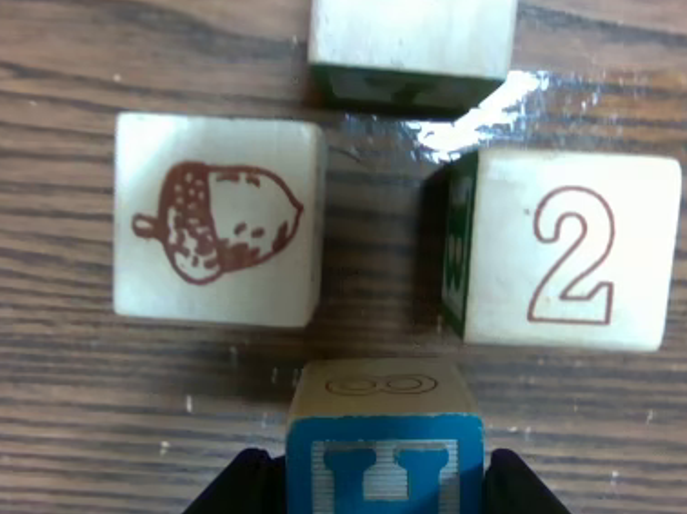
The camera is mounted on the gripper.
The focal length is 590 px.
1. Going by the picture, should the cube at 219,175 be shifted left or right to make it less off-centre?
Right
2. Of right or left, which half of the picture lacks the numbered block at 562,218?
Left
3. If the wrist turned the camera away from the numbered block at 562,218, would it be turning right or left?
Left
